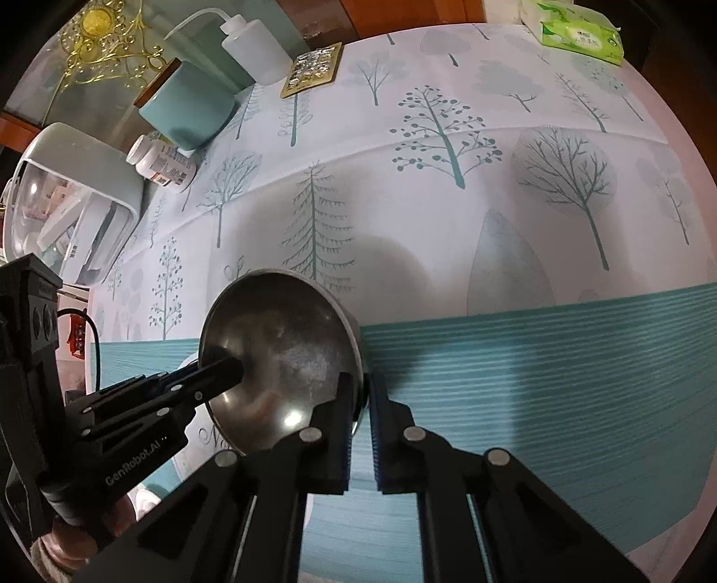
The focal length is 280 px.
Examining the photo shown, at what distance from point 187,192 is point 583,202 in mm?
424

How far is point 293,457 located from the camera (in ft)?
0.22

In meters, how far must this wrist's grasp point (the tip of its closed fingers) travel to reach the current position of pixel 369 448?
0.07

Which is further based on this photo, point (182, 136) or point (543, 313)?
point (182, 136)

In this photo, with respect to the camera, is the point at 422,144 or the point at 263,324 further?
the point at 422,144

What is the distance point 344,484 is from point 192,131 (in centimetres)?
41.3

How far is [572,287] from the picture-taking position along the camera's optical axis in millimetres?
134

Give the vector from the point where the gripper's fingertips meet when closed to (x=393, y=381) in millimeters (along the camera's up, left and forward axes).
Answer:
(-9, -20, 37)

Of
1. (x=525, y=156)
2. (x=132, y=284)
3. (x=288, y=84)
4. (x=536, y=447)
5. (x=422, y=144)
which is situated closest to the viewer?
(x=536, y=447)

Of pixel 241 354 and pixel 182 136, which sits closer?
pixel 241 354

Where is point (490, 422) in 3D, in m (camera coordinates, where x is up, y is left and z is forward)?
(-0.068, -0.079, 0.141)

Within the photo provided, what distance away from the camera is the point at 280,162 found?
0.23 metres

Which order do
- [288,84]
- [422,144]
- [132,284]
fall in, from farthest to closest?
[132,284] → [288,84] → [422,144]

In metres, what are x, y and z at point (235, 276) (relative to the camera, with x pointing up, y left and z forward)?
(0.029, 0.111, 0.226)

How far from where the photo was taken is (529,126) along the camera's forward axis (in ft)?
0.51

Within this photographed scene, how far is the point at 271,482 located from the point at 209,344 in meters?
0.12

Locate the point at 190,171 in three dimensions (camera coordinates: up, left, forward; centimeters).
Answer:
(18.1, 22.4, 27.9)

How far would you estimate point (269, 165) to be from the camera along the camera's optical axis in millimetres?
236

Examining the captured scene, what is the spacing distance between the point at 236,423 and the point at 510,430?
16.5 centimetres

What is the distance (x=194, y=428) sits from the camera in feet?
0.73

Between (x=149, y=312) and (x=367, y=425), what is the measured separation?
30.7cm

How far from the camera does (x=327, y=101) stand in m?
0.23

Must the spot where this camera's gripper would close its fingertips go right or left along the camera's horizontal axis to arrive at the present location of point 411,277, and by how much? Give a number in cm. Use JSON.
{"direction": "right", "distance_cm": 3.2}

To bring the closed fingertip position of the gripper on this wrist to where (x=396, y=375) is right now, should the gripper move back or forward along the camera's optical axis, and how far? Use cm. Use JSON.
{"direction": "forward", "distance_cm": 3.7}

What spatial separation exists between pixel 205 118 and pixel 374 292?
1.103 ft

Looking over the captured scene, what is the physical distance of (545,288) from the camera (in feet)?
0.46

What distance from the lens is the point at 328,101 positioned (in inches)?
8.92
